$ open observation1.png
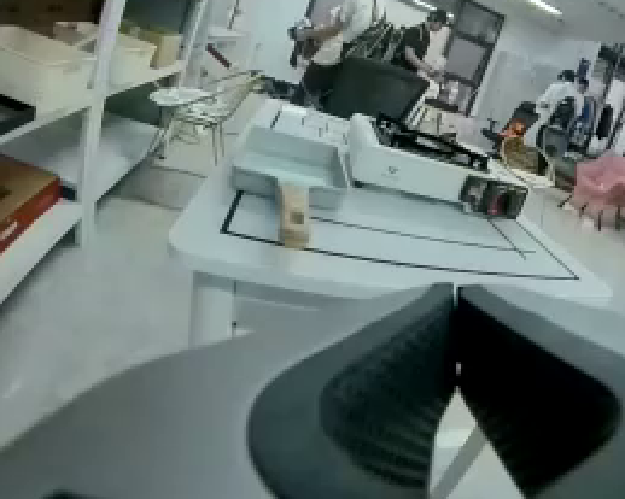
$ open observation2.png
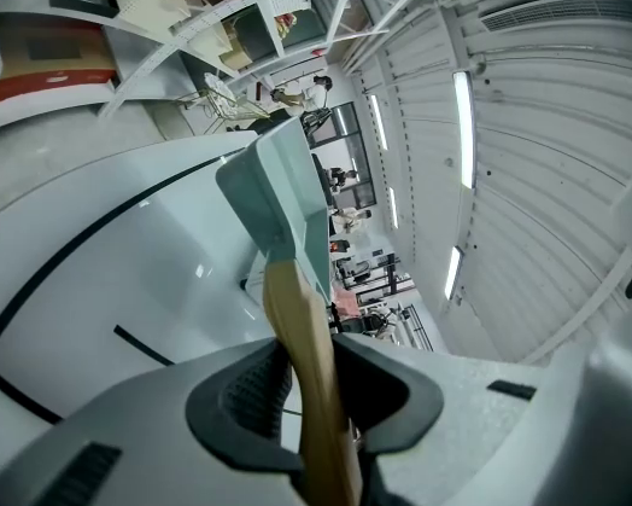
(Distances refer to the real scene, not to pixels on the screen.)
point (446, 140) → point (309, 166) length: 322 centimetres.
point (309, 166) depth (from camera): 25 centimetres.
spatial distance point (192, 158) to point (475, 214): 322 centimetres.
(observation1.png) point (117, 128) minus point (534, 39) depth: -150 centimetres.
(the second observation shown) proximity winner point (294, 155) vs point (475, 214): Point (294, 155).
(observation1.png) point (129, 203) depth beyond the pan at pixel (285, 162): 123 centimetres.
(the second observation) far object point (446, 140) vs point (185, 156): Point (446, 140).
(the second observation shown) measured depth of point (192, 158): 22 centimetres.
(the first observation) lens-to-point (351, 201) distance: 57 centimetres.
